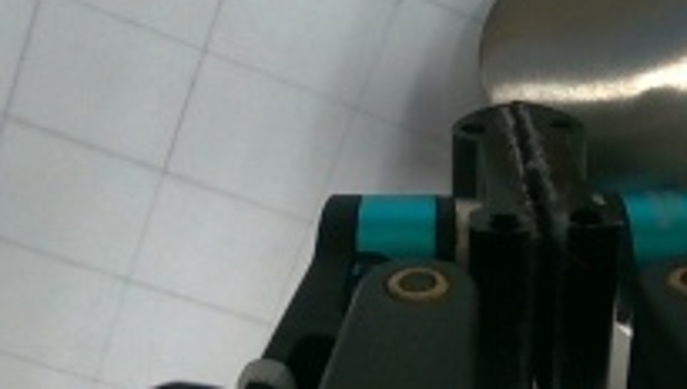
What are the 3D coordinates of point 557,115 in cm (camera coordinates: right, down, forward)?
(2.7, -1.0, 8.8)

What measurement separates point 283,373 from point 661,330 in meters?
0.033

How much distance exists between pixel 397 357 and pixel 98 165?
0.073m

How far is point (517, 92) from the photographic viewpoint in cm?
9.6

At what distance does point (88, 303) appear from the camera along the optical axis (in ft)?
0.411

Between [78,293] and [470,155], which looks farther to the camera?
[78,293]

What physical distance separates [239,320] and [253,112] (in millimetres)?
36

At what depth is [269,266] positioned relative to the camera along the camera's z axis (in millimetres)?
122

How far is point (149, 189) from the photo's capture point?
0.118 meters

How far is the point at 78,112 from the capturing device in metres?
0.114

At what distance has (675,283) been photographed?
6.5 centimetres

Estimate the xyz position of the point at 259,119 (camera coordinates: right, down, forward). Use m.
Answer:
(-0.012, -0.012, 0.113)

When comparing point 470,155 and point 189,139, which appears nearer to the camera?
point 470,155

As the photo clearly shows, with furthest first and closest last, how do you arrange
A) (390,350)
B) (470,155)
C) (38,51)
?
(38,51)
(470,155)
(390,350)

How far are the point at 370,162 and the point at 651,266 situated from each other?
0.182ft

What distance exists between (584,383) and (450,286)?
0.80 inches

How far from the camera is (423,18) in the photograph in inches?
4.20

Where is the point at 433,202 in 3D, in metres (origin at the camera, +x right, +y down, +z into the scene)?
(0.010, 0.001, 0.080)

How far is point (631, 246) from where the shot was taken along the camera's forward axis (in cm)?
7.3

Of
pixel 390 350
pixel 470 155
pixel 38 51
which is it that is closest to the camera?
pixel 390 350

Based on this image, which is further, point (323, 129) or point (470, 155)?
point (323, 129)

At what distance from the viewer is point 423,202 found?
0.261 feet
